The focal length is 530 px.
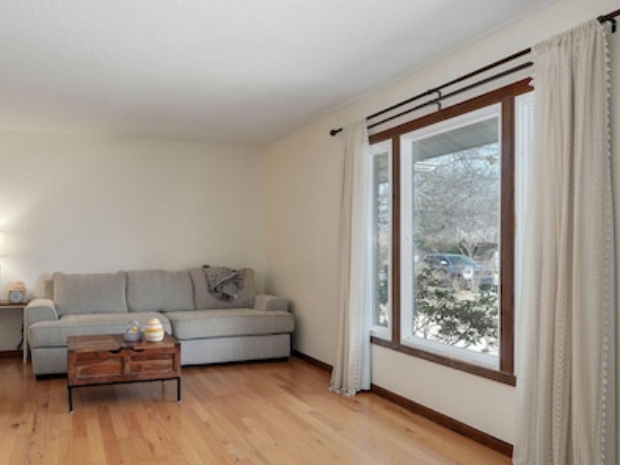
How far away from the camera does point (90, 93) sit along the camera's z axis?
425 centimetres

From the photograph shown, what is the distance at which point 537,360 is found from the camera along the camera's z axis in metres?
2.83

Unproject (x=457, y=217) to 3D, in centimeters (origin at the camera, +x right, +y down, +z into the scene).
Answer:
(97, -10, 372)

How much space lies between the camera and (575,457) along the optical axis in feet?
8.47

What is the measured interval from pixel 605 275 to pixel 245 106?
10.6ft

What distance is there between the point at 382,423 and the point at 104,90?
3289 mm

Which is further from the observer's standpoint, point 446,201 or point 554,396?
point 446,201

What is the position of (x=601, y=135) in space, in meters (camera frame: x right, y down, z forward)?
(1.32, -0.44, 2.63)

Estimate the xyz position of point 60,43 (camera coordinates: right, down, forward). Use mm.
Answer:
(-1554, -1176, 3204)

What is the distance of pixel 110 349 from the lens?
3805 millimetres

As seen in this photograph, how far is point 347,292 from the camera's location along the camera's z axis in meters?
4.47

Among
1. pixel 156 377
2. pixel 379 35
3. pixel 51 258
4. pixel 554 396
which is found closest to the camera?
pixel 554 396

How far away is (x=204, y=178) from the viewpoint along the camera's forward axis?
6425 mm

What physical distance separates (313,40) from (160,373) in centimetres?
261

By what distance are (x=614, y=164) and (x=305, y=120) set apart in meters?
3.22

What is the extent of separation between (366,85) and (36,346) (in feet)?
11.7

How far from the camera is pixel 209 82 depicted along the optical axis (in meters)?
4.11

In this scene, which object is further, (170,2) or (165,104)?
(165,104)

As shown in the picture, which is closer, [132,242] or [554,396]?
[554,396]

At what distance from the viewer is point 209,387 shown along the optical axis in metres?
4.46

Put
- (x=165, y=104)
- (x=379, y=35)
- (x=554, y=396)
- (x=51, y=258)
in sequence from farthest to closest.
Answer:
(x=51, y=258) → (x=165, y=104) → (x=379, y=35) → (x=554, y=396)

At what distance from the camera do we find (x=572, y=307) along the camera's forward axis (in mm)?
2652

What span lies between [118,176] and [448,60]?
389 centimetres
